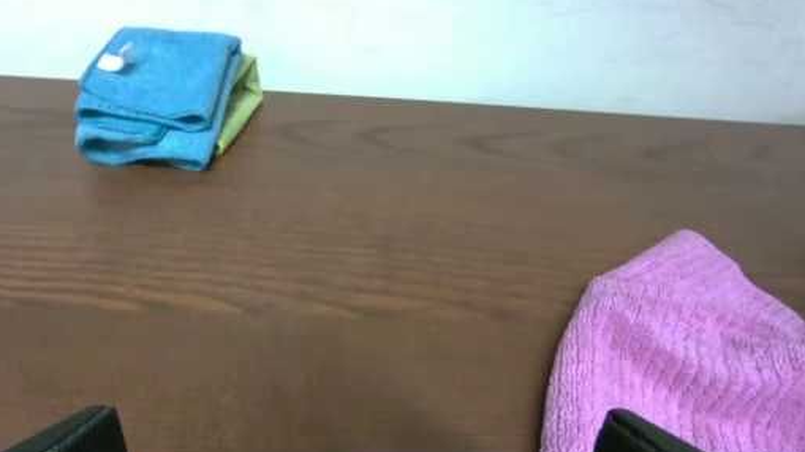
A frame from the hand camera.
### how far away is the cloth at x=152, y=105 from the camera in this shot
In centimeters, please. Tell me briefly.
The cloth at x=152, y=105 lies at roughly 43.4 centimeters from the camera.

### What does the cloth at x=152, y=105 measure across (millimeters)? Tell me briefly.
A gripper closing on the cloth at x=152, y=105 needs an opening of about 117 millimeters.

